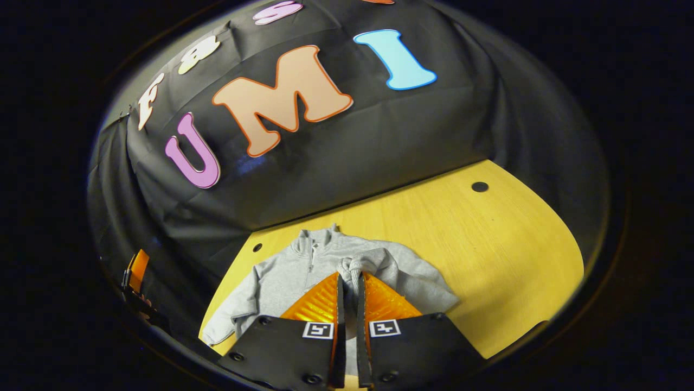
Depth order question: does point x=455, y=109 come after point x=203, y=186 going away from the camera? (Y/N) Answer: N.
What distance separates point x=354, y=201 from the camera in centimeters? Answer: Point x=354, y=201 sits about 63.5 cm away.
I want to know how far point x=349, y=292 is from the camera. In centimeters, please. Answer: I'd say 11.3 cm.
